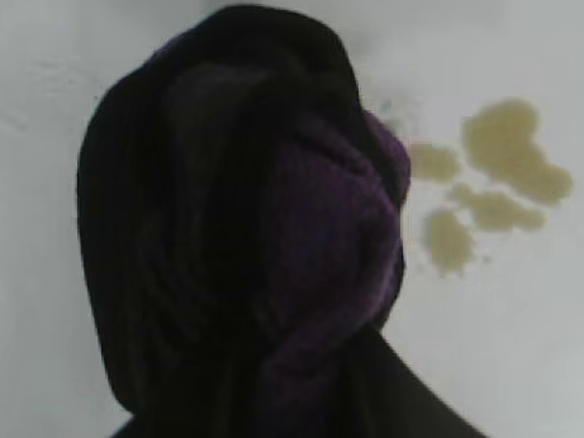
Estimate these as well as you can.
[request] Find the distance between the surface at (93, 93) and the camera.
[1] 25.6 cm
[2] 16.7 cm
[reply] [1] 25.6 cm
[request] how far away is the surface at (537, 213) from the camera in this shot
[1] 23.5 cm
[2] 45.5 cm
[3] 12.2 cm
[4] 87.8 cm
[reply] [1] 23.5 cm
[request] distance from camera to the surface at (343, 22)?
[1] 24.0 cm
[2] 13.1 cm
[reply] [1] 24.0 cm
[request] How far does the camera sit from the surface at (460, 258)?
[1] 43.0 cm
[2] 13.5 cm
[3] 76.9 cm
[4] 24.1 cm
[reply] [4] 24.1 cm
